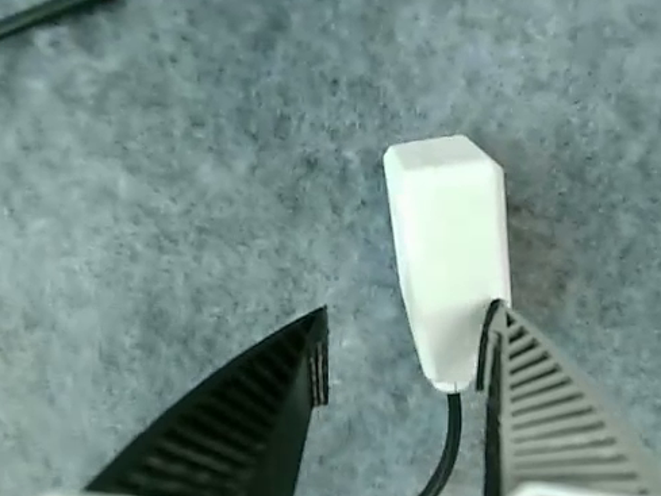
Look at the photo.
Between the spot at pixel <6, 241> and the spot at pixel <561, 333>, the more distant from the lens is the spot at pixel <6, 241>.
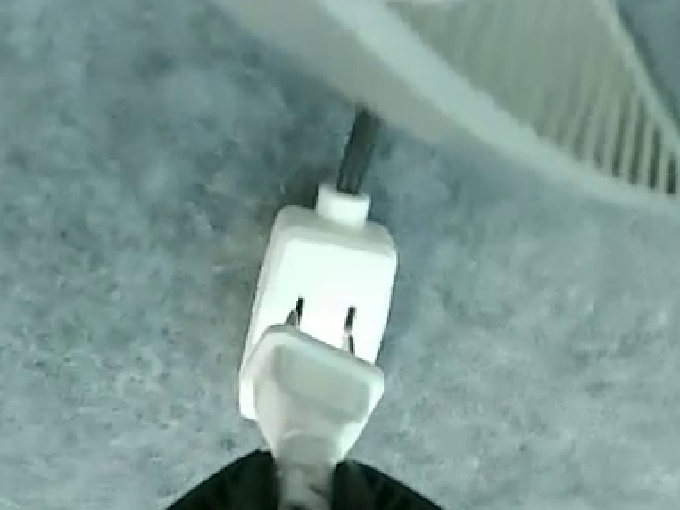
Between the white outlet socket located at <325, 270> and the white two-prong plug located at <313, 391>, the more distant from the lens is the white outlet socket.
